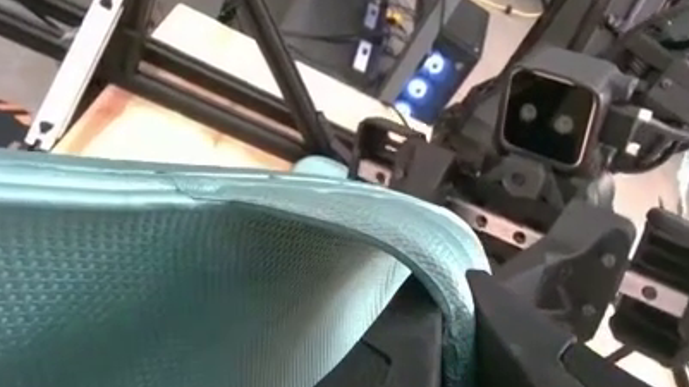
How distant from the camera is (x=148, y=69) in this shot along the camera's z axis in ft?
1.935

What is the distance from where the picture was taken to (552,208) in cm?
25.4

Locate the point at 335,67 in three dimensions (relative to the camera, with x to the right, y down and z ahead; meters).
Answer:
(-0.024, -0.425, 1.921)

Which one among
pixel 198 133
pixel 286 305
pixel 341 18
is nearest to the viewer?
pixel 286 305

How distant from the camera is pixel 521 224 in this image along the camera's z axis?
0.257 metres

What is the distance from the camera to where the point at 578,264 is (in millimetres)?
212

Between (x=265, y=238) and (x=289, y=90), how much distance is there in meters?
0.447

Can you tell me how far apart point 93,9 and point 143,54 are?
9.6 centimetres

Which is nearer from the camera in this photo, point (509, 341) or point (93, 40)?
point (509, 341)

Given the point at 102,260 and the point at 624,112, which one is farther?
the point at 624,112

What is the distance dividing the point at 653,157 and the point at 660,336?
110 mm

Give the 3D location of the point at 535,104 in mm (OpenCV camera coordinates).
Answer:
(88, -41, 252)

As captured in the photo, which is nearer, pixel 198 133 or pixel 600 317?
pixel 600 317

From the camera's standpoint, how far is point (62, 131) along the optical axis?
507 millimetres

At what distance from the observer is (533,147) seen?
262 millimetres

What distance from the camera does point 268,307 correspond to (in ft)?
0.423

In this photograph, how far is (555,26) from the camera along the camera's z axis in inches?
19.05

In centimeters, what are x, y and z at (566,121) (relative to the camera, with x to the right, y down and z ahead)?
(10.1, -3.3, 24.6)

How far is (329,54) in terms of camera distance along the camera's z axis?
6.410 ft

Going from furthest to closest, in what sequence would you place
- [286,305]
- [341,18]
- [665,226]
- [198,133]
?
[341,18] → [198,133] → [665,226] → [286,305]

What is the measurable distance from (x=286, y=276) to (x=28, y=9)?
57.6 centimetres

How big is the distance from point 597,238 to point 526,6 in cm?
410.7

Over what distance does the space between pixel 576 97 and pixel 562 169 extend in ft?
0.116
